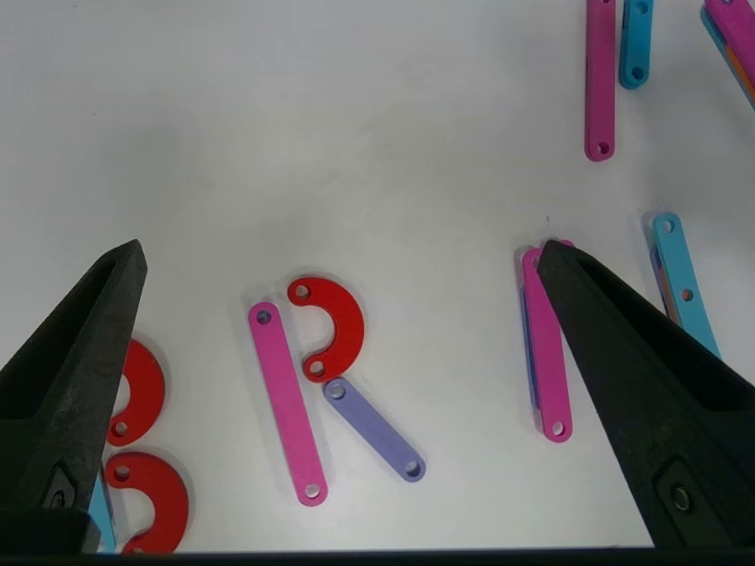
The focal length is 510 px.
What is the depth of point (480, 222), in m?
0.351
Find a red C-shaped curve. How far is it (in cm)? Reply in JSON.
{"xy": [323, 293], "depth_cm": 33.4}
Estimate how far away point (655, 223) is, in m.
0.356
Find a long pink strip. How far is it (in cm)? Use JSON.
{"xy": [543, 325], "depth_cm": 34.0}
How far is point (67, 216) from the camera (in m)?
0.326
